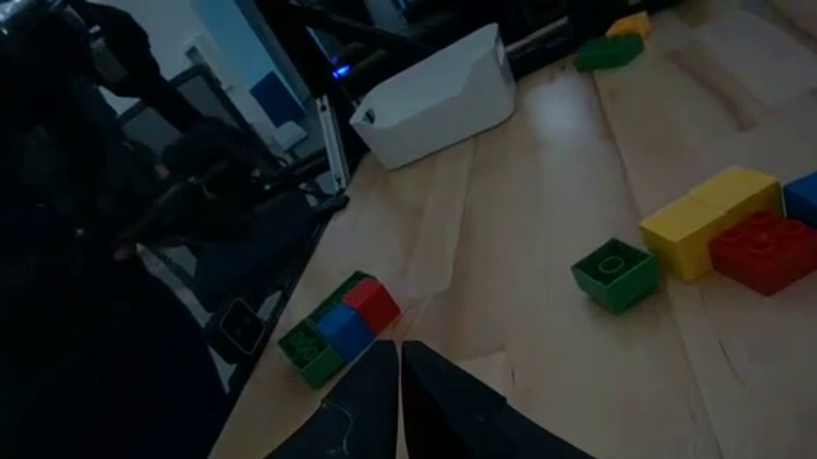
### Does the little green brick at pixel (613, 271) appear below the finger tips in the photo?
no

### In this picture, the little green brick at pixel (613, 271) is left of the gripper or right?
right

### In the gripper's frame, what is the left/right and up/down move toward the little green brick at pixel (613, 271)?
13.3 centimeters to the right / 3.9 centimeters down

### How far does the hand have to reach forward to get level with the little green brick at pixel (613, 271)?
roughly 16.1 centimeters

